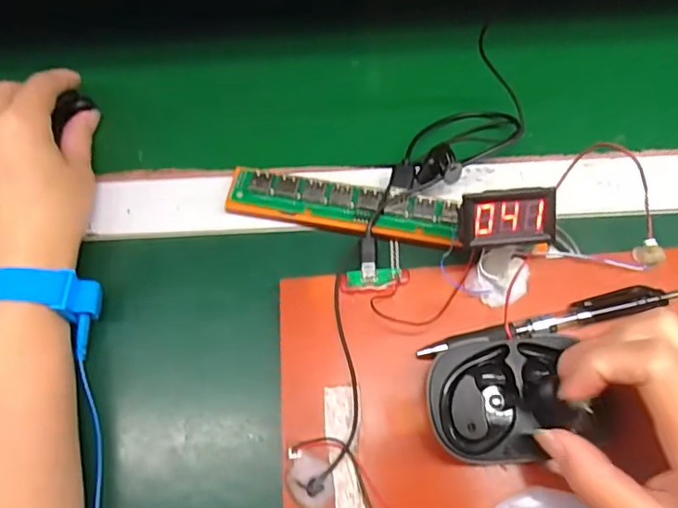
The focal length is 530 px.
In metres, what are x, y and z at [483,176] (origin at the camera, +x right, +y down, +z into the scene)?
(0.096, -0.051, 0.345)

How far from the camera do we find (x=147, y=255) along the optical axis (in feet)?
1.129

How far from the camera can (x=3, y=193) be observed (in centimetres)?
30.8

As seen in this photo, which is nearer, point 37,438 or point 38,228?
point 37,438

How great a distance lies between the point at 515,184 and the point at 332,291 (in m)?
0.141

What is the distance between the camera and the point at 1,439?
26.3 centimetres

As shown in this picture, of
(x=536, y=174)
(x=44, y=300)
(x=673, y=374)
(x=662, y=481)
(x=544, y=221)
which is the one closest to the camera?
(x=673, y=374)

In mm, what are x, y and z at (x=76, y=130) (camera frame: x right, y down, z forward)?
(-173, -82, 361)

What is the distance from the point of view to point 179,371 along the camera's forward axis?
31.5cm

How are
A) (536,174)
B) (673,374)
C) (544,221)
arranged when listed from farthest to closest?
(536,174), (544,221), (673,374)

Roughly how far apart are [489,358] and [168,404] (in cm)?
18.2

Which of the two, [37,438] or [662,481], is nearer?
[662,481]

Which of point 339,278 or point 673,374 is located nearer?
point 673,374

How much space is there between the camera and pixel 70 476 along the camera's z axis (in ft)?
0.933

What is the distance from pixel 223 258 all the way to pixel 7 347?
0.399ft

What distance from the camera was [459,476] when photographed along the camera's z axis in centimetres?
27.4

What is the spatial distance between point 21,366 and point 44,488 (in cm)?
6.1

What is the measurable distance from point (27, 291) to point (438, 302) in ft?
0.733

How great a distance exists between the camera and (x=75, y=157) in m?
0.345

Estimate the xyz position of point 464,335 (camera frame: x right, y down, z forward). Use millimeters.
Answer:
(71, 46, 297)

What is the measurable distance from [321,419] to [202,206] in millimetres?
159

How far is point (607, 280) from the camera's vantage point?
299 mm

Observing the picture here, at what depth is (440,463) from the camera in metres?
0.278
